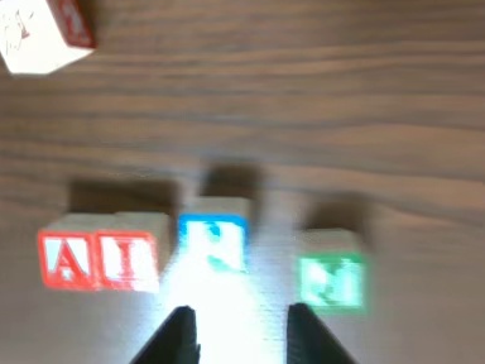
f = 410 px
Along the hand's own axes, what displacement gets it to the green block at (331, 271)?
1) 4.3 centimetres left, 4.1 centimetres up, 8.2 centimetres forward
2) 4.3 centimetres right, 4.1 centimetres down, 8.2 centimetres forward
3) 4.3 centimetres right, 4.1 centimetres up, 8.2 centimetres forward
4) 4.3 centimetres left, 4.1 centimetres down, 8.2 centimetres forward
2) 4.3 centimetres right, 4.1 centimetres down, 8.2 centimetres forward
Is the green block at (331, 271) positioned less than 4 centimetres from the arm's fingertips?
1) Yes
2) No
2) No
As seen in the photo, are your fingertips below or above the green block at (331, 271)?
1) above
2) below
2) below
